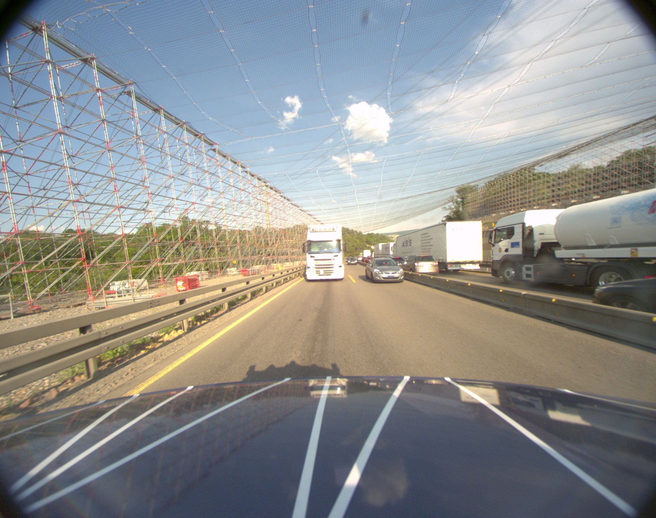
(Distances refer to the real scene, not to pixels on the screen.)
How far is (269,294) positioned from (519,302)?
9.44 metres

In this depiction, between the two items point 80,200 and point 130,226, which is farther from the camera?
point 130,226

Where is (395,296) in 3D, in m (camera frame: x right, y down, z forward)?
(2.65, 1.40, 9.21)

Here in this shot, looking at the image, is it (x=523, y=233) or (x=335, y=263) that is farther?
(x=335, y=263)

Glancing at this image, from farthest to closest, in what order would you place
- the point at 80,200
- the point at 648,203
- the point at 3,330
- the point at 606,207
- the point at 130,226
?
the point at 130,226
the point at 80,200
the point at 3,330
the point at 606,207
the point at 648,203

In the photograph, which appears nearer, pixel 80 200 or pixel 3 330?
pixel 3 330

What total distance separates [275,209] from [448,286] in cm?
5016

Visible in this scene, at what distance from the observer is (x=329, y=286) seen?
13620 millimetres

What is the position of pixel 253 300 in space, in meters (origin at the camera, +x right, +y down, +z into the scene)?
(-3.24, 1.66, 9.80)

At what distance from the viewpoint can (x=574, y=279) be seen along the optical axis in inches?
313

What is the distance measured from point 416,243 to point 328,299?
55.4 ft

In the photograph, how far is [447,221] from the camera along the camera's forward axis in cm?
1669

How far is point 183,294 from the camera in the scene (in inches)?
564

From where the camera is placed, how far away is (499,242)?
11754 mm

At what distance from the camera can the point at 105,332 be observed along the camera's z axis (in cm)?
333

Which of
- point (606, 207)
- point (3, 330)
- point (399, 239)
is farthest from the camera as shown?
point (399, 239)

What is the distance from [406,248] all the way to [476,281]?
518 inches

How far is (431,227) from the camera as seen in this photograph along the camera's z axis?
1943 cm

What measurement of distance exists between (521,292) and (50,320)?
19.7 metres

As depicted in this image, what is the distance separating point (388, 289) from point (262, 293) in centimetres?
612

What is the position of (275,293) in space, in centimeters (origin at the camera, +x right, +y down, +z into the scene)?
(-265, 159, 1134)

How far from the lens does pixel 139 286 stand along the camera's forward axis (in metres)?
17.8

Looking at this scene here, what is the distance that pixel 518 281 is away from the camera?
34.0 ft
